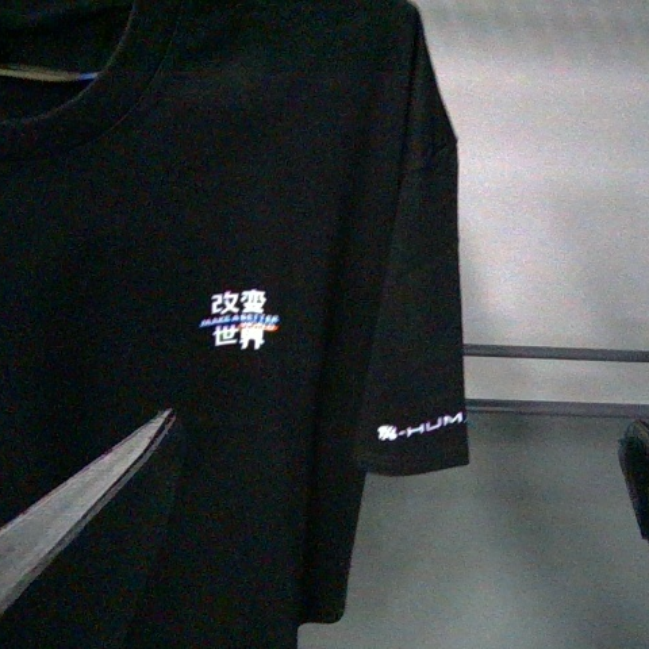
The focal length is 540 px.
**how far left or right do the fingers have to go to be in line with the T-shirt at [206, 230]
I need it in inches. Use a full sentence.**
To line the gripper up with the T-shirt at [206, 230], it needs to move 3.8in to the left.

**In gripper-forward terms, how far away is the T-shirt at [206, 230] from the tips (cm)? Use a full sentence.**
The remaining forward travel before the fingers are even with the T-shirt at [206, 230] is 23.4cm.

